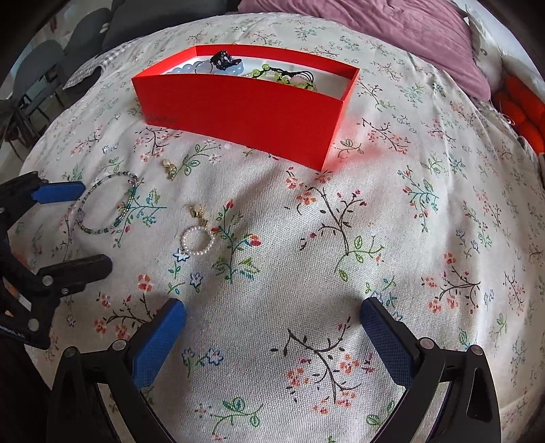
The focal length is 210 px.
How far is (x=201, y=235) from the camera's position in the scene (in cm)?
12.1

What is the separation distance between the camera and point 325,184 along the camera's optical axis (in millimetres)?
128

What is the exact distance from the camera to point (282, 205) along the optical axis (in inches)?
4.90

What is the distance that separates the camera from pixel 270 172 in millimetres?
135

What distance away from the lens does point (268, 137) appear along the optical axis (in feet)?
0.430

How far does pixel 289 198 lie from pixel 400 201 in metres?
0.081

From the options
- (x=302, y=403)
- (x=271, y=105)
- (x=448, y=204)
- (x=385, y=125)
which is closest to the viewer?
(x=302, y=403)

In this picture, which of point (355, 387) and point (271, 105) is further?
point (271, 105)

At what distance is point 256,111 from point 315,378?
155 mm

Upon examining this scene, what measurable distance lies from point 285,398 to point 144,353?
0.067m

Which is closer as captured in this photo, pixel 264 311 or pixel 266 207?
pixel 264 311

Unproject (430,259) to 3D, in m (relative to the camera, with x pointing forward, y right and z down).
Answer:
(0.116, 0.109, 0.014)

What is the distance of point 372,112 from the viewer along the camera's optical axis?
0.581 ft

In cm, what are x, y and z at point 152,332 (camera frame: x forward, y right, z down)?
(7.1, -5.0, 3.8)

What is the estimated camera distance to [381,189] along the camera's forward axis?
13.2 centimetres

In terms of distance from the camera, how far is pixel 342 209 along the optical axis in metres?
0.126

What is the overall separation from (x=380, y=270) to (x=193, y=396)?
12.3 centimetres

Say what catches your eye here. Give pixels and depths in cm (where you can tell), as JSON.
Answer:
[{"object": "gold earring", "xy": [169, 167], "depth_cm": 13.9}, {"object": "orange knitted cushion", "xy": [521, 112]}, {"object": "green bracelet", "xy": [272, 73]}, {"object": "purple pillow", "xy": [408, 30]}, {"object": "red box", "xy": [245, 109], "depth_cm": 11.6}, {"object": "gold charm", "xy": [197, 240], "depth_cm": 12.0}]
